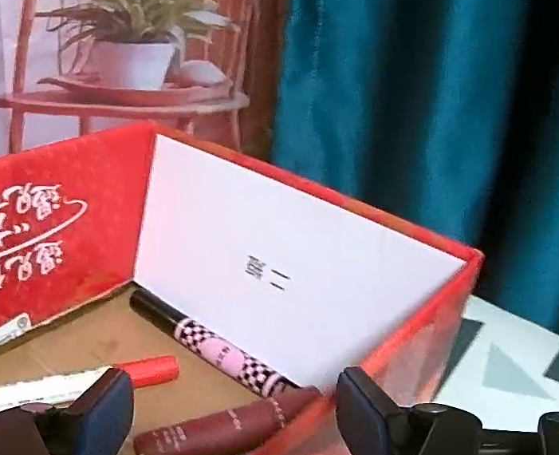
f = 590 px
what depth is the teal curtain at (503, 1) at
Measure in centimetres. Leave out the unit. 42.2
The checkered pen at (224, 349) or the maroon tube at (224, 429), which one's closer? maroon tube
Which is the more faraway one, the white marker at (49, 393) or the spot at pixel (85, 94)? spot at pixel (85, 94)
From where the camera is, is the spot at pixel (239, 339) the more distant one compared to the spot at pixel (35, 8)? no
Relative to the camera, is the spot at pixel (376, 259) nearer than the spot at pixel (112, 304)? yes
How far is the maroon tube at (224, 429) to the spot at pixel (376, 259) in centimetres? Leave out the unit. 11.6
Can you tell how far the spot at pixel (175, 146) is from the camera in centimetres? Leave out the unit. 37.8
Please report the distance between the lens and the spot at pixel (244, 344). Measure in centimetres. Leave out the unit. 36.4
